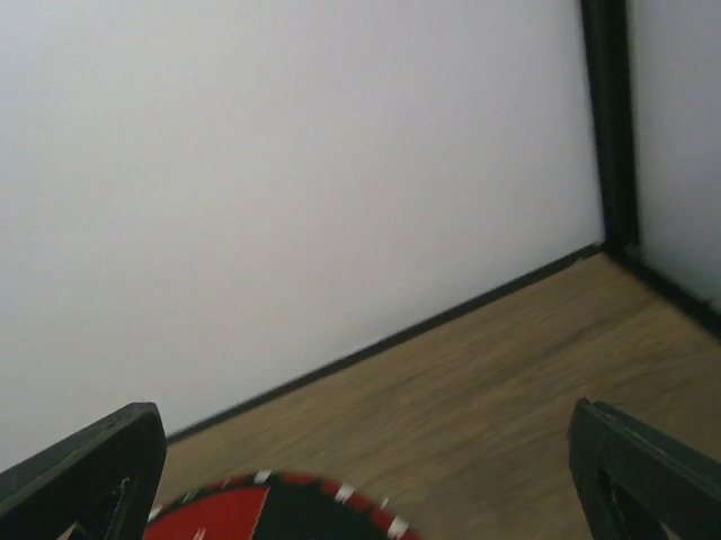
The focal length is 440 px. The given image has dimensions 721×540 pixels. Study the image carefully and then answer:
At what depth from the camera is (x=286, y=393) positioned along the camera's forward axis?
0.524 metres

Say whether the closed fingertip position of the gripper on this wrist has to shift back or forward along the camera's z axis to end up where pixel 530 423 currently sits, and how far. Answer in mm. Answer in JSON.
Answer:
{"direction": "forward", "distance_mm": 265}

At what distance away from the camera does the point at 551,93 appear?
16.60 inches

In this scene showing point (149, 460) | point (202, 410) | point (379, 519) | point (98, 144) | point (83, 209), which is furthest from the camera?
point (202, 410)

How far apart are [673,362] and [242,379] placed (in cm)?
44.0

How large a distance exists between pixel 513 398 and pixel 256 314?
279 millimetres

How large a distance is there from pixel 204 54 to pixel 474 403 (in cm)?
37.5

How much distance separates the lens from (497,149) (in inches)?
17.38

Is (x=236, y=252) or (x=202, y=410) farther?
(x=202, y=410)

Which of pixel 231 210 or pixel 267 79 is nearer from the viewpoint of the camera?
pixel 267 79

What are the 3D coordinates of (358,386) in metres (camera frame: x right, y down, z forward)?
(0.001, 0.125, 0.470)

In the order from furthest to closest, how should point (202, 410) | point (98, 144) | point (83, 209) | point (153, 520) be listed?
point (202, 410), point (153, 520), point (83, 209), point (98, 144)

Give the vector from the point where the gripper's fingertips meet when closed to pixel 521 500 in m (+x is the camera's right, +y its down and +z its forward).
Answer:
(0.117, 0.134, 0.223)

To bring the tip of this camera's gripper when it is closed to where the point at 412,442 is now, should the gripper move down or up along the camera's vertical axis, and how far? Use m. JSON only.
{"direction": "down", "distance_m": 0.120}

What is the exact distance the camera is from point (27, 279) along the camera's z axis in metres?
0.420

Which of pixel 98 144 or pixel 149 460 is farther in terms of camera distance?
pixel 98 144

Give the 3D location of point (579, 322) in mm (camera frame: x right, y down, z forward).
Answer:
(211, 50, 417)

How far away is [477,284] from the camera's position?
52.6 cm

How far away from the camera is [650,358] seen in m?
0.361

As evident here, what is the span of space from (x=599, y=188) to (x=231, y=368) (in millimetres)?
469

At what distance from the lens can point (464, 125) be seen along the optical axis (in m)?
0.423

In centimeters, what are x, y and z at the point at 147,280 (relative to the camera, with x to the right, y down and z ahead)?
(-21.5, 1.1, 44.5)

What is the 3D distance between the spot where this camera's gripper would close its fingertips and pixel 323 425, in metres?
0.376

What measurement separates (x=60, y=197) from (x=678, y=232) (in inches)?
22.79

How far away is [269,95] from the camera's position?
1.232 ft

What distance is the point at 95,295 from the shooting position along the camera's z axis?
1.450 feet

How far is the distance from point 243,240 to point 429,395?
0.239 metres
